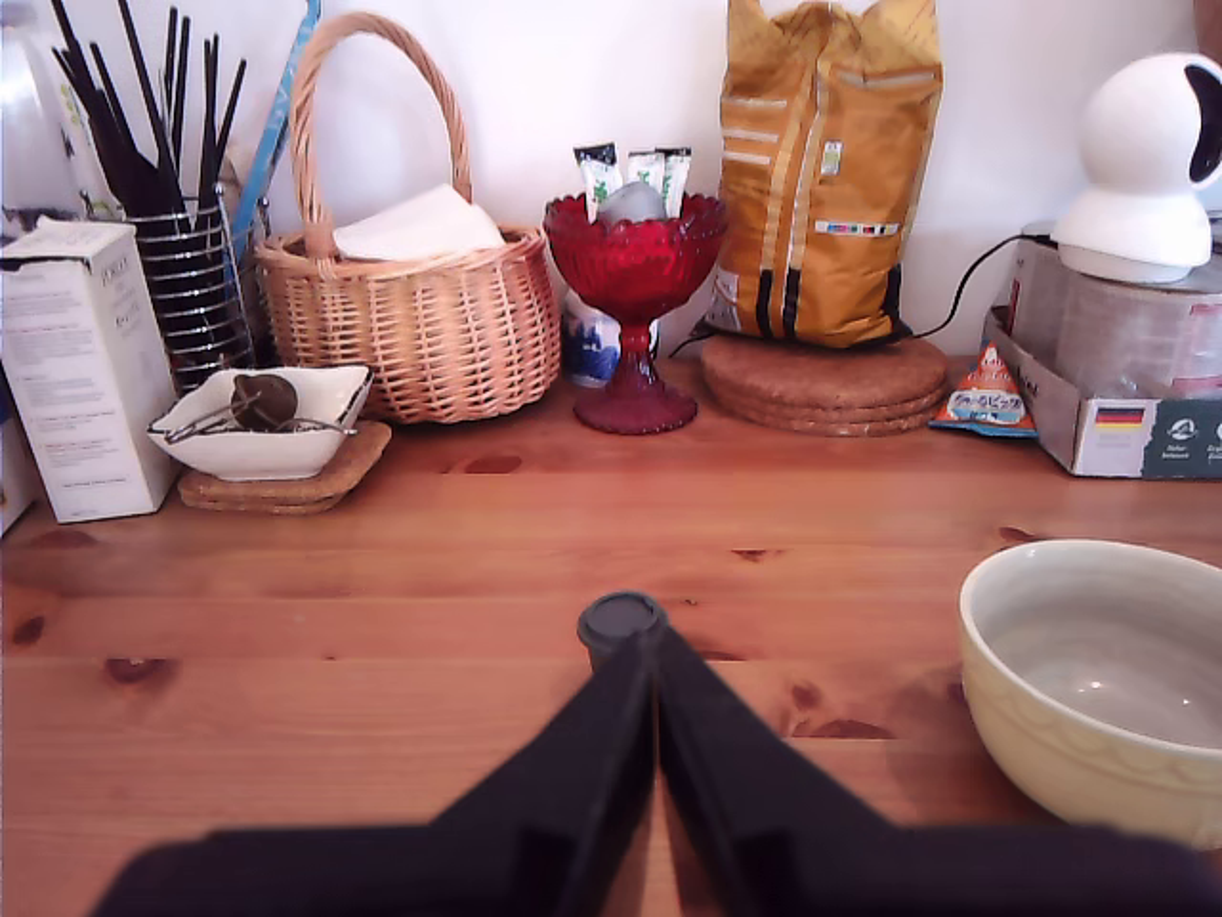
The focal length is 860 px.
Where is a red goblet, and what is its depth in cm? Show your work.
Position in the image: (634, 272)
Edges: (635, 224), (635, 432)
Apparent size = 432 − 224 = 208 px
Physical size ≈ 16.0 cm
Depth = focal length × physical size / apparent size = 860 × 16.0 / 208 = 66.2 cm
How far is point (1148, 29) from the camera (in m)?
0.69
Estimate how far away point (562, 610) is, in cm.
46.4
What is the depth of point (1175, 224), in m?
0.54
